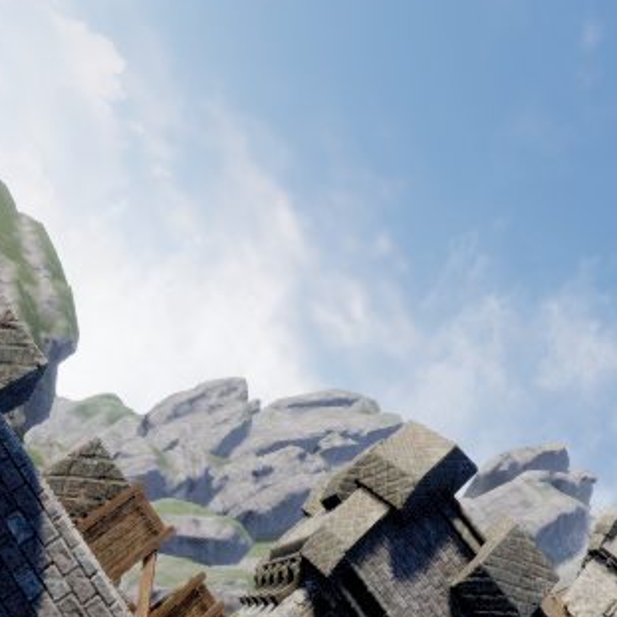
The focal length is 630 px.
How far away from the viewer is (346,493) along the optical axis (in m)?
15.1

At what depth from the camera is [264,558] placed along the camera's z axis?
17.1 metres

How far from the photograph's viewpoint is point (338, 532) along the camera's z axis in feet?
41.4

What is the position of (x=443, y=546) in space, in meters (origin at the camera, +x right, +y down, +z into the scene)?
(2.80, 4.72, 12.81)

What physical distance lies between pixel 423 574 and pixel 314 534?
7.38ft

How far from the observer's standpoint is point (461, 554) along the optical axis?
12.8 meters

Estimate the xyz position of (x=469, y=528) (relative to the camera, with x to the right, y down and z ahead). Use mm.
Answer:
(3419, 4509, 13141)

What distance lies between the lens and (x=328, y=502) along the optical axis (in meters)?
15.7

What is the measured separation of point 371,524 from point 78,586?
6.36 metres

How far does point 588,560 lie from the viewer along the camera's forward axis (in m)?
44.1

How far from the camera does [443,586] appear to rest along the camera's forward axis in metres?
12.5

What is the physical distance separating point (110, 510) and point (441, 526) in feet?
20.6

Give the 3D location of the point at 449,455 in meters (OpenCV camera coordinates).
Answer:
(2.99, 2.98, 13.03)

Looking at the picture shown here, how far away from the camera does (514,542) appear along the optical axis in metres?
12.6

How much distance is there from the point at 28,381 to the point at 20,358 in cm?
51

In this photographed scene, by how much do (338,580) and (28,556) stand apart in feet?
20.9

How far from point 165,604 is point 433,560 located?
16.4 feet

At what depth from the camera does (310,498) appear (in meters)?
18.0
